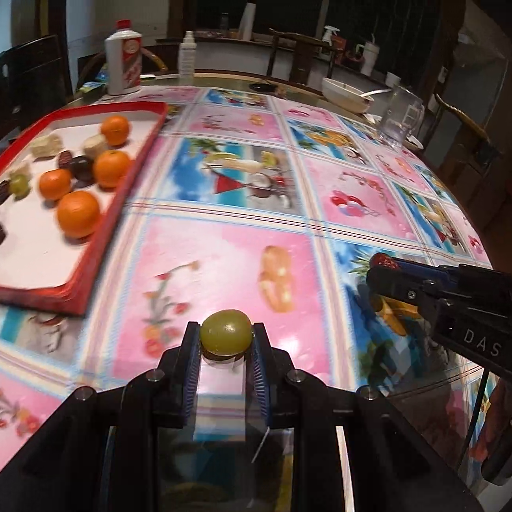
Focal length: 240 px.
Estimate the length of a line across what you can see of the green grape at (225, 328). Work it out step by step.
Real span ≈ 2.4 cm
Edge pixels: (221, 310), (231, 357)
Span in pixels = sqrt((231 - 221)^2 + (357 - 310)^2) = 48 px
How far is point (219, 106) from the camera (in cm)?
35.7
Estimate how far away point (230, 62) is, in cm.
110.3
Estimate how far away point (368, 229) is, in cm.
20.9
